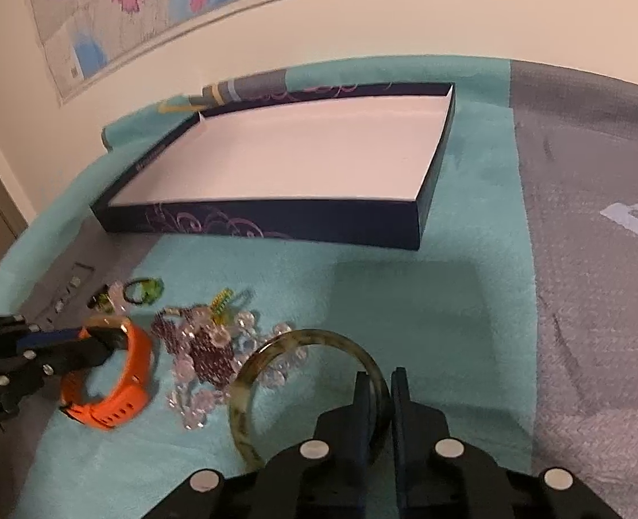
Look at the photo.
From where this photo was taken, how far away is the surface at (445,396), in millimetres?

117 mm.

What depth does the camera see the surface at (459,15) at, in millimetres?

279 mm.

Please report the distance between the lens and the surface at (621,323). (in millimetres)

111 mm.

please estimate depth for the surface at (300,80)
(in millimetres)

384 mm.

What depth would a depth sensor at the camera report for the surface at (86,285), in millimetres?

247 mm.

Depth reading at the surface at (226,74), in millimetres?

434 mm.

I'd like the distance from the camera to the surface at (261,20). (in millimetres)

364 mm.

need distance the surface at (226,74) to the surface at (86,285)
(in millimetres)

337 mm.

